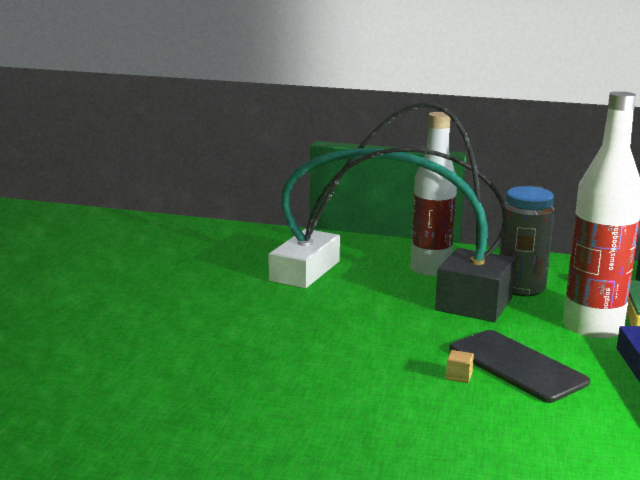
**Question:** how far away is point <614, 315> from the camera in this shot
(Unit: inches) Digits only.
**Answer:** 45.4

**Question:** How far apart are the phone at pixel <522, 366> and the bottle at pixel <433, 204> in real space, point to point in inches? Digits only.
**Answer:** 12.3

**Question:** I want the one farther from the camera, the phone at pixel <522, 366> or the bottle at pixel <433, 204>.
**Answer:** bottle

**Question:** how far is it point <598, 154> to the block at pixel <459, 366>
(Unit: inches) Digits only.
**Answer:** 12.3

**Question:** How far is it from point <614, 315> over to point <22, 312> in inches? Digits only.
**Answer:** 29.8

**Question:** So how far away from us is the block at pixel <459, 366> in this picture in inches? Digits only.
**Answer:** 41.2

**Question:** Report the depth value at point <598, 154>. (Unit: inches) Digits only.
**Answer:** 44.0

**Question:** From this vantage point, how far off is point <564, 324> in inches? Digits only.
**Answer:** 47.1

